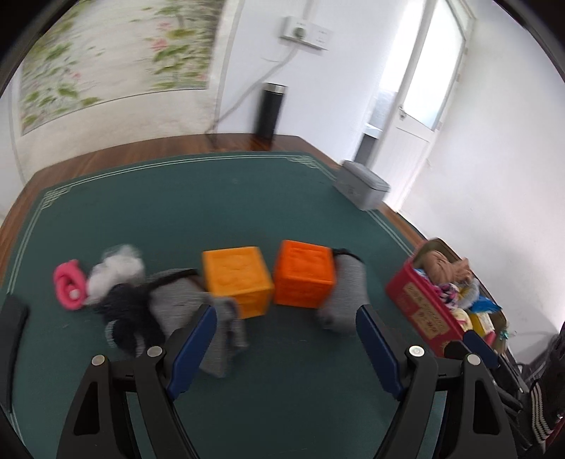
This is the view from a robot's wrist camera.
Say the depth of the rolled grey sock at (344, 293).
Around 20.2 centimeters.
From this photo, how wide is the yellow-orange cube at (236, 279)?
Maybe 6.0 centimeters.
Let me check the distance from the darker orange cube at (303, 273) to the rolled grey sock at (344, 293).
My estimate is 4.5 centimeters.
